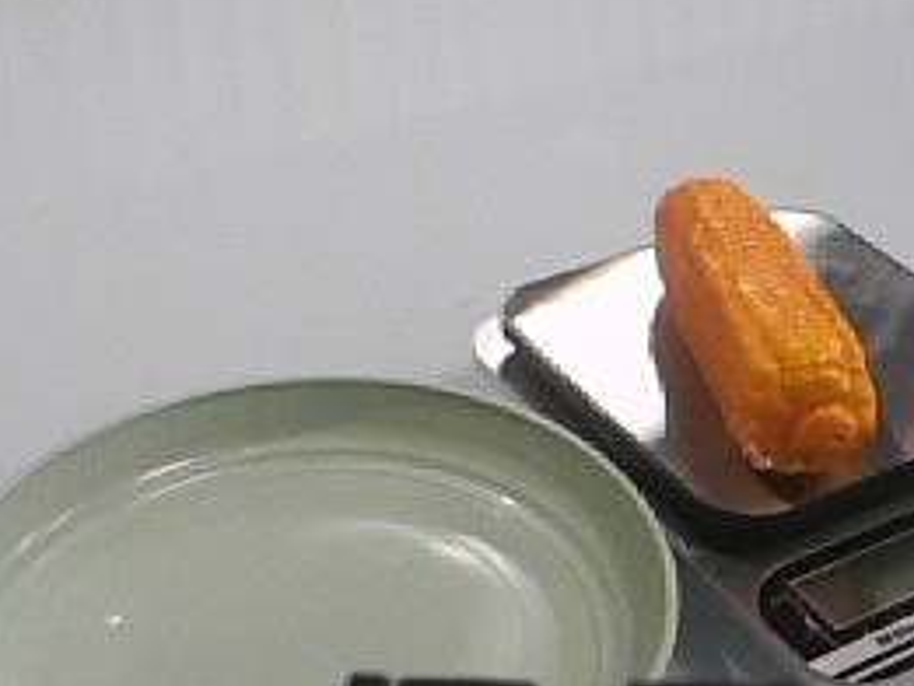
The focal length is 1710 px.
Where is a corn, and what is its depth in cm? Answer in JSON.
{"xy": [772, 337], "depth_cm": 47.4}
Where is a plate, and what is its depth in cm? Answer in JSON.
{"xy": [141, 635], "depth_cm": 46.8}
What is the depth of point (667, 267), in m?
0.54
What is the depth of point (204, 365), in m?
0.59
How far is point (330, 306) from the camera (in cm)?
62.7
